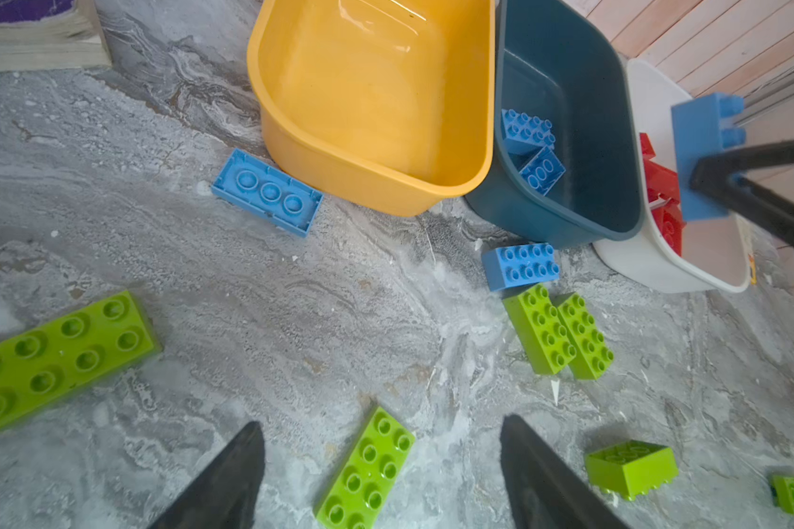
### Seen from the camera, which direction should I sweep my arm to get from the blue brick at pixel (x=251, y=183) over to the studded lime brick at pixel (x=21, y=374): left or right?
Left.

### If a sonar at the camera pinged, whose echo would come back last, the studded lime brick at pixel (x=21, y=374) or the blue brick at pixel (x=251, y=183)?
The blue brick.

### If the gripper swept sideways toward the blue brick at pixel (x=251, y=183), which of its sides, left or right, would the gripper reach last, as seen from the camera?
Left.

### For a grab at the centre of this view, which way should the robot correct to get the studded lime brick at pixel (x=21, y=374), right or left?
Left.

